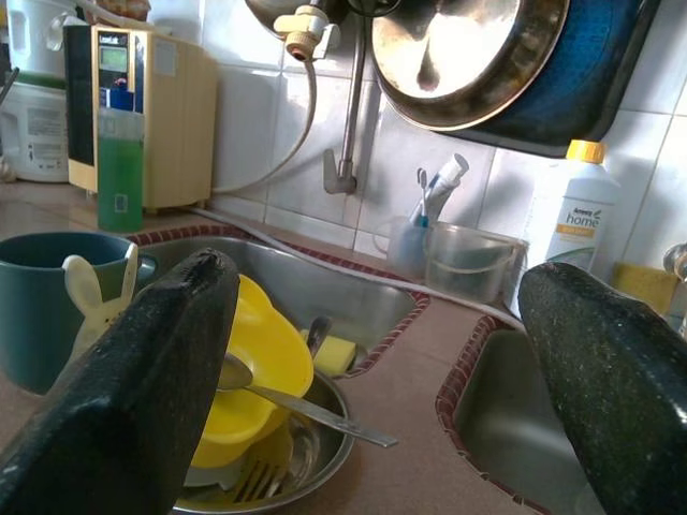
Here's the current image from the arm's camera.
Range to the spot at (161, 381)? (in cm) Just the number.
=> 6.1
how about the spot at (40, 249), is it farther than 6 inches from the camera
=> yes
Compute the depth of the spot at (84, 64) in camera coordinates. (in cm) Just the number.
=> 72.0
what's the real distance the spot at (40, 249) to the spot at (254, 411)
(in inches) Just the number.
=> 7.7
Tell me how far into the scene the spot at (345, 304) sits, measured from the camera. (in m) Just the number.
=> 0.666
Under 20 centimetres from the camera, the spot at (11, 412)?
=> no
